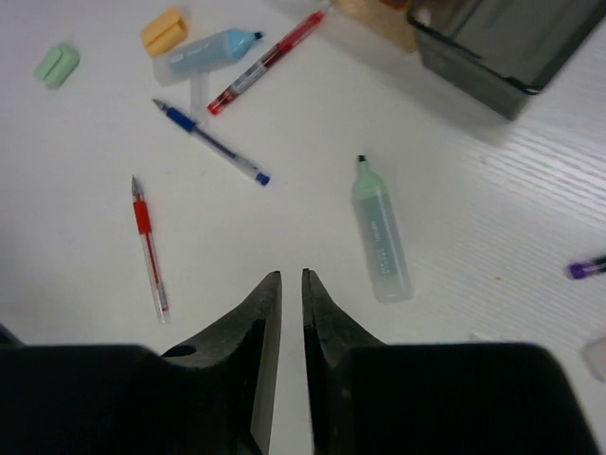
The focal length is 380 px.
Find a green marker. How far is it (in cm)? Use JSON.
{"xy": [381, 230], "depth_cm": 25.1}
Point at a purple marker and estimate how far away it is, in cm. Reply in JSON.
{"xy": [587, 268], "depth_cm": 21.4}
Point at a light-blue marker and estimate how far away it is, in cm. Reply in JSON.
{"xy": [204, 53], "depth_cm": 29.9}
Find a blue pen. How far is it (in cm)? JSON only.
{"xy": [213, 144], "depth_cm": 31.0}
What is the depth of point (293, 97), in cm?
28.4
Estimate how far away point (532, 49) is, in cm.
22.5
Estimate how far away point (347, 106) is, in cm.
26.9
